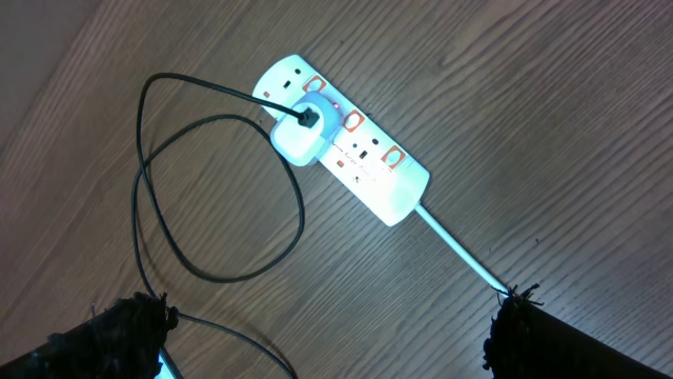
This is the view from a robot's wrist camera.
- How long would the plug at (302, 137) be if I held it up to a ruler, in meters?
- About 0.068 meters, I think.
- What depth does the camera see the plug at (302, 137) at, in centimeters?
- I'd estimate 31.9 centimeters.
